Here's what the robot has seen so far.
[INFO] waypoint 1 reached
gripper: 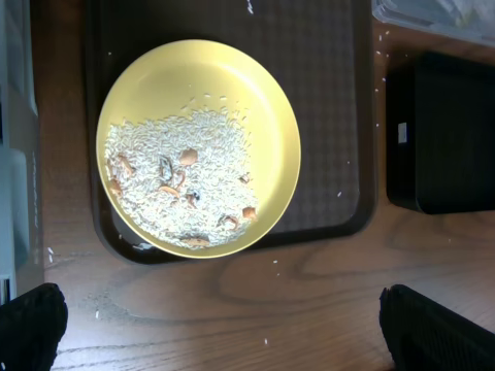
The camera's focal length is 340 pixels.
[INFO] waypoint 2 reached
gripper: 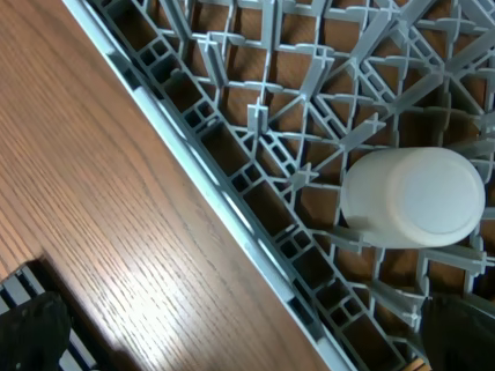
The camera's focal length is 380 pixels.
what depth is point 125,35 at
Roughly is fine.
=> 331 millimeters
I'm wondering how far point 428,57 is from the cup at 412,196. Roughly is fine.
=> 160 millimeters
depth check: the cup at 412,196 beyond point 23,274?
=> no
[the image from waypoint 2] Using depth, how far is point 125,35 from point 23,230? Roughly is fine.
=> 197 millimeters
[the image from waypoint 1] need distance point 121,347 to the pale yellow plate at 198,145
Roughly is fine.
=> 184 millimeters
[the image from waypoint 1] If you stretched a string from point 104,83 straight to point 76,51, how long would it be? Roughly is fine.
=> 31 millimeters
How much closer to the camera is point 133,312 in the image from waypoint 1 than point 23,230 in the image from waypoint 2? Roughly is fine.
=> 54 millimeters
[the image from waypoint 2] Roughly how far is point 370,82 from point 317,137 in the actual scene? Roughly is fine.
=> 64 millimeters
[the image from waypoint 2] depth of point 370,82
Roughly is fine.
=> 314 millimeters
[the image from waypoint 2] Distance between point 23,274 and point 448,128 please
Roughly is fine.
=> 376 millimeters
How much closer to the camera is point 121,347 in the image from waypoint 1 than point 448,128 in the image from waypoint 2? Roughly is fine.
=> 42 millimeters
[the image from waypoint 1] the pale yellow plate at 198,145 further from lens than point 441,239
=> no
